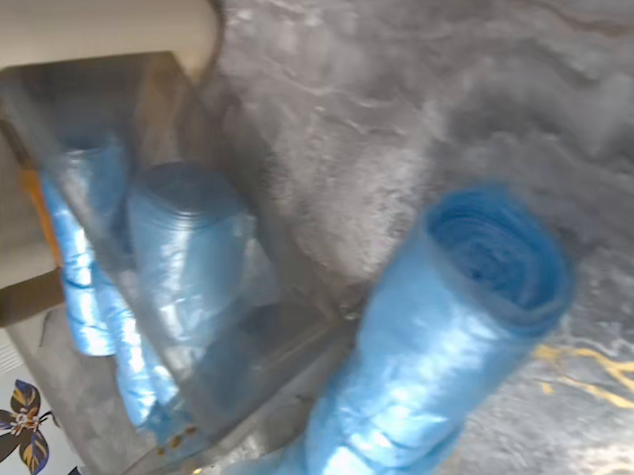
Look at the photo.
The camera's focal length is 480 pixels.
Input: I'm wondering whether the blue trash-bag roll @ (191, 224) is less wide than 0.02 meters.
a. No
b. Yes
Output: a
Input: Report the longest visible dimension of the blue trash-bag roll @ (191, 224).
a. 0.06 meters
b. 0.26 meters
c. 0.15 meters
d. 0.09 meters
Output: a
